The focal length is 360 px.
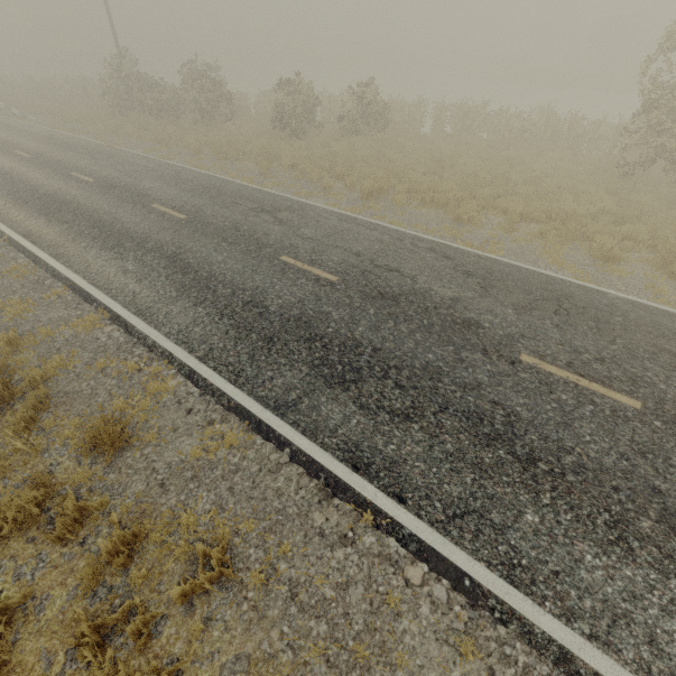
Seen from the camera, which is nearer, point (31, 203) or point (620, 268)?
point (620, 268)

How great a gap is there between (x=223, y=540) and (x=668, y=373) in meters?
7.30

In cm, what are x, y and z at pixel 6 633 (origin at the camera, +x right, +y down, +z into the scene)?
(-325, 290, 339)

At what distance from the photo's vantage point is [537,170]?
14.7 m

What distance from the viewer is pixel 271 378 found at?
19.6 feet

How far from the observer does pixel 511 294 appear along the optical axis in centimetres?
793

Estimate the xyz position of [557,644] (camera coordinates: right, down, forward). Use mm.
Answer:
(2107, 2943, 3454)

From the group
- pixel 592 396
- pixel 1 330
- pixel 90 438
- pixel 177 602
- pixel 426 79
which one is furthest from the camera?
pixel 426 79

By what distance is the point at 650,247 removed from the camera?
10381 mm

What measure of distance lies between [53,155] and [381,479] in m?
20.8

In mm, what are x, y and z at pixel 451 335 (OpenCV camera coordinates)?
(2107, -35, 6750)

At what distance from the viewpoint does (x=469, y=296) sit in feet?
25.6

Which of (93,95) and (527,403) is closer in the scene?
(527,403)

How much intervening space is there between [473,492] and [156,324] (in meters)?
6.31

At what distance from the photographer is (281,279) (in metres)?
8.23

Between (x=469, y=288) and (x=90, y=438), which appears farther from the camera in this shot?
(x=469, y=288)

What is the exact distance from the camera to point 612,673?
329 centimetres

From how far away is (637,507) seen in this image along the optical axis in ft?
14.3

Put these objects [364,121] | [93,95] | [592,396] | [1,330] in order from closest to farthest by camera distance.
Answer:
[592,396], [1,330], [364,121], [93,95]

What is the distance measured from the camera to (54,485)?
468cm
